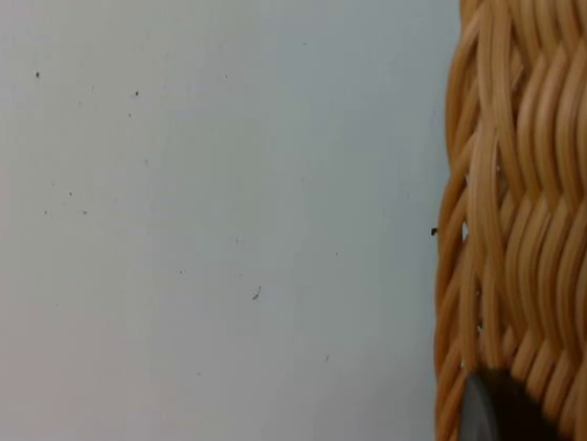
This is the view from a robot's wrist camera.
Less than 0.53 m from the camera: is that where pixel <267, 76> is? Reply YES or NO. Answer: YES.
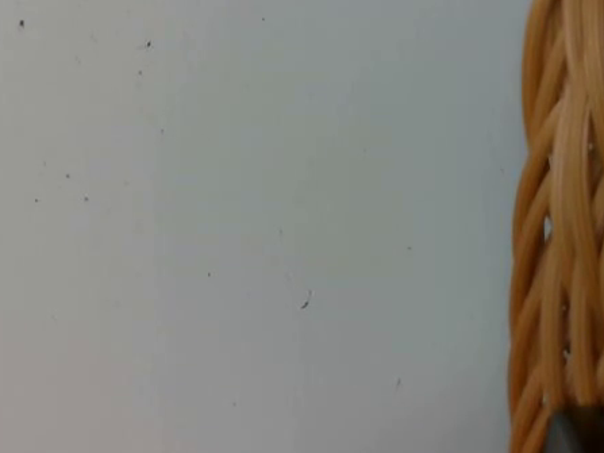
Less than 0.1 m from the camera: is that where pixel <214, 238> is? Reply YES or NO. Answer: NO.
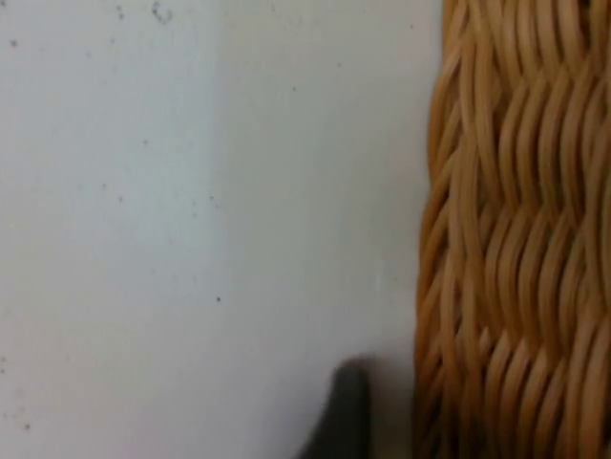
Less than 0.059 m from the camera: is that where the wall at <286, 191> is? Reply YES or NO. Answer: NO.
